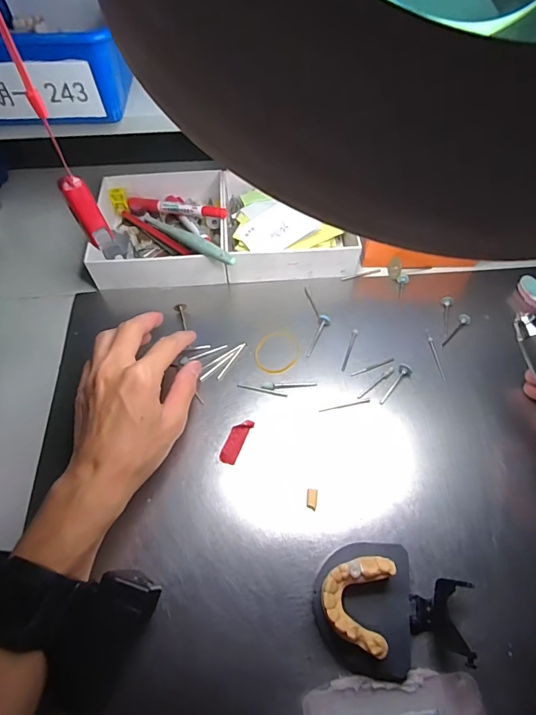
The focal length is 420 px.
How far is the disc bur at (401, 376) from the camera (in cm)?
35.4
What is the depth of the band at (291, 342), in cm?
37.6
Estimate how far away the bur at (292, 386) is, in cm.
35.9
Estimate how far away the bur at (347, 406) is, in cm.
34.9
